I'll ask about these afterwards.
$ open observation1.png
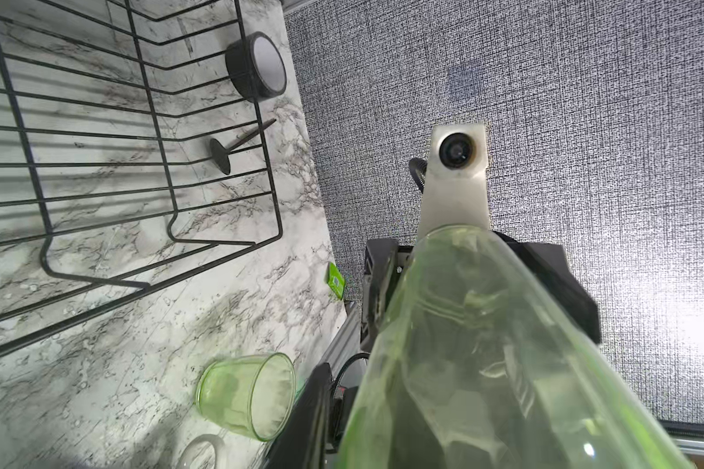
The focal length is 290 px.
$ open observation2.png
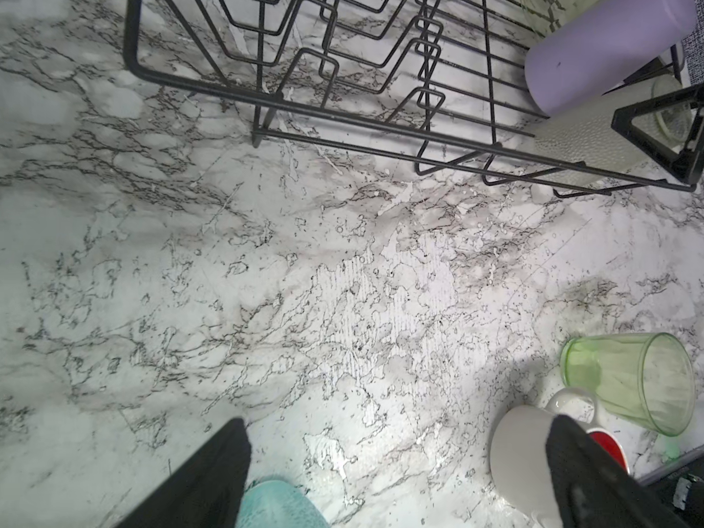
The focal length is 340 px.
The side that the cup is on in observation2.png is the right.
